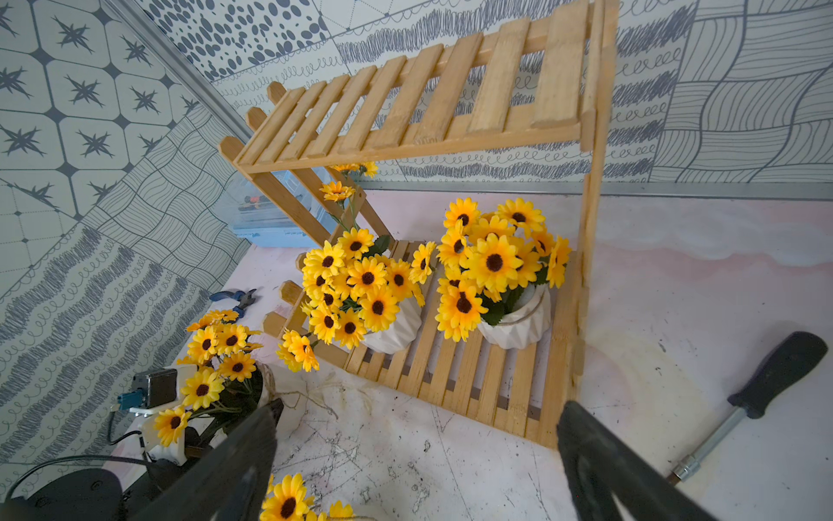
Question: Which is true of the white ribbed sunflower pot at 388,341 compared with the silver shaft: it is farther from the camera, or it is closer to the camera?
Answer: farther

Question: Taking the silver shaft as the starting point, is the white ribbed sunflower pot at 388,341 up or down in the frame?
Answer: up

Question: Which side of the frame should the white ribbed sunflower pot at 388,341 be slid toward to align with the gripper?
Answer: right

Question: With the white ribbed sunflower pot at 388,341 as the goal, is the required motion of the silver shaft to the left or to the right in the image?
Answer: left

